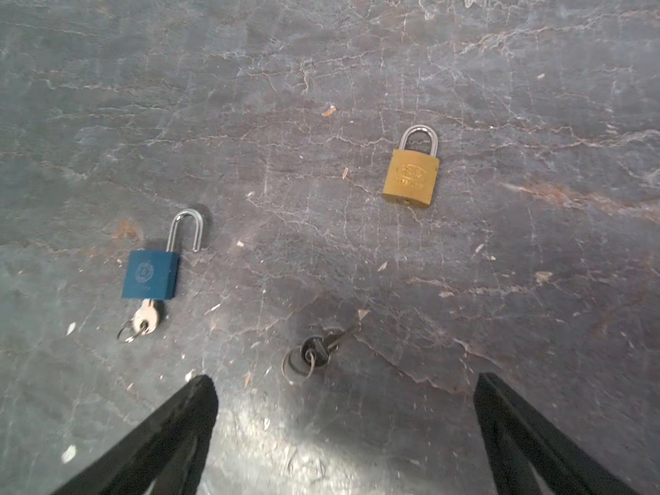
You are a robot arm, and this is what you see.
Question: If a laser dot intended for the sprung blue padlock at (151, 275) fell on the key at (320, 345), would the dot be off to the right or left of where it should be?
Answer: right

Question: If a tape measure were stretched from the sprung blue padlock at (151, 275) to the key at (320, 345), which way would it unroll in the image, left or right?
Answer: right

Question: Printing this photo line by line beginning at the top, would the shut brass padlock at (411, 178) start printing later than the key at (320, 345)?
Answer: no

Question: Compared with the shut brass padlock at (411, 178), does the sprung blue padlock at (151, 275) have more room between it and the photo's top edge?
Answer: yes

